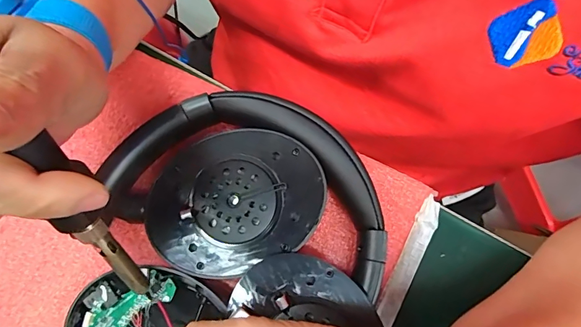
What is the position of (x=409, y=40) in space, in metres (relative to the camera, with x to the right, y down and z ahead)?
(0.058, -0.059, 0.197)

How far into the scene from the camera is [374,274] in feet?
0.649

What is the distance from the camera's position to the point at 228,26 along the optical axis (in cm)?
35.6

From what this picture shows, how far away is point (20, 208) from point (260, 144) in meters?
0.112

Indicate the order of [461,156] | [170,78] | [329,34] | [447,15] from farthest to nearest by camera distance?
1. [461,156]
2. [170,78]
3. [329,34]
4. [447,15]

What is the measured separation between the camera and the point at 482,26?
6.79 inches

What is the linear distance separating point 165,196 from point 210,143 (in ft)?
0.116

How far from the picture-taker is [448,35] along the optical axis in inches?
7.22

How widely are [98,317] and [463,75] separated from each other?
0.696ft

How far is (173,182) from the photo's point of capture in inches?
8.25

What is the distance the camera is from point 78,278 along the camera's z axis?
226 millimetres

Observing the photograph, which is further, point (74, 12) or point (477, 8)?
point (74, 12)

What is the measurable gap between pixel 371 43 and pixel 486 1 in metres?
0.061

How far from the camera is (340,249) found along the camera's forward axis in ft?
0.741

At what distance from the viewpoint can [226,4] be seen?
0.286 m

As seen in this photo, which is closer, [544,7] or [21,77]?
[21,77]

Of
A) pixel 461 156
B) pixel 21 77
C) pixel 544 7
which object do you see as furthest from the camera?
pixel 461 156

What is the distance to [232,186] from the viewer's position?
0.673ft

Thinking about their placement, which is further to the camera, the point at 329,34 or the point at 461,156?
the point at 461,156

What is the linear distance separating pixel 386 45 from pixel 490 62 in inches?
1.98

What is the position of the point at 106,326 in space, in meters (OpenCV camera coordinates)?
(-0.091, 0.081, 0.204)

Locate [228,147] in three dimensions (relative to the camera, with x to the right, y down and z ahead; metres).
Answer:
(-0.032, -0.008, 0.211)
